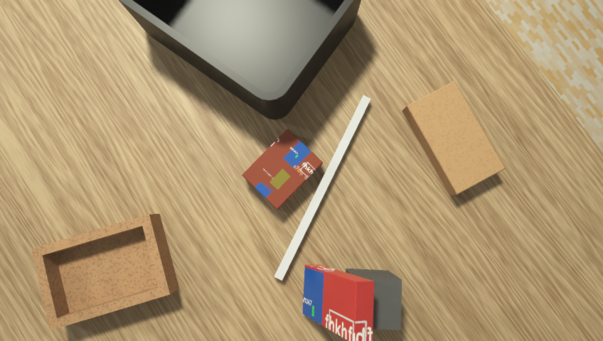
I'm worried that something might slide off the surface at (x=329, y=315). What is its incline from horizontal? 65 degrees
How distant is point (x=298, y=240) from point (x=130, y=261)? 6.4 inches
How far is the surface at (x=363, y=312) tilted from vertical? 65 degrees
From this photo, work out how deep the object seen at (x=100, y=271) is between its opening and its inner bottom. 0.8 inches
